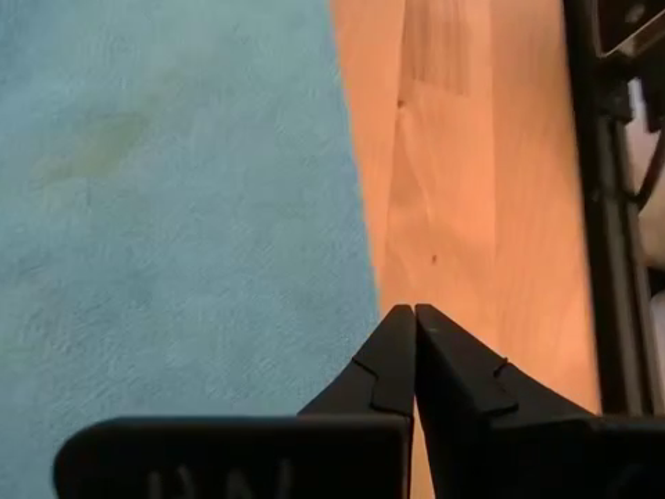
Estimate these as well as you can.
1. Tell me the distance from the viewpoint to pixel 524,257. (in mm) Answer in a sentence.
Pixel 524,257 lies at roughly 180 millimeters from the camera.
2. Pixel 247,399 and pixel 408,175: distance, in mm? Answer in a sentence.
Pixel 408,175 lies at a distance from pixel 247,399 of about 102 millimeters.
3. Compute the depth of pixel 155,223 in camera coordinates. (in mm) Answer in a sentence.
The z-distance from the camera to pixel 155,223 is 148 millimeters.
